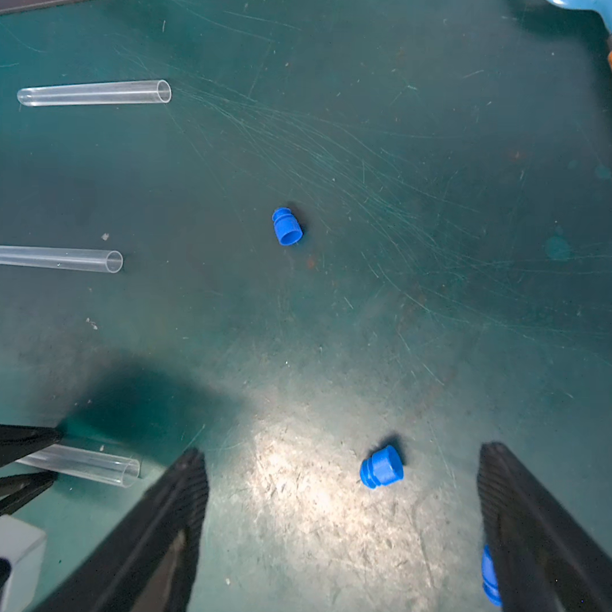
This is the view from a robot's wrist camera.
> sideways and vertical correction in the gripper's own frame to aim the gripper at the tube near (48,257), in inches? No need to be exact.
left: 9, down: 2
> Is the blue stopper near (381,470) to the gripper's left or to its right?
right
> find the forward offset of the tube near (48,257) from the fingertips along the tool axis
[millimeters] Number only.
205
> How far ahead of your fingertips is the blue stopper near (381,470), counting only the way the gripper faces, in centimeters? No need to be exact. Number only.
7
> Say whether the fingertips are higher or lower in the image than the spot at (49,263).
lower
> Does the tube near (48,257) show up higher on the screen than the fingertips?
yes
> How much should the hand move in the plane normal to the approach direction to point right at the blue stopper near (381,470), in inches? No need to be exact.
right: 1, down: 4
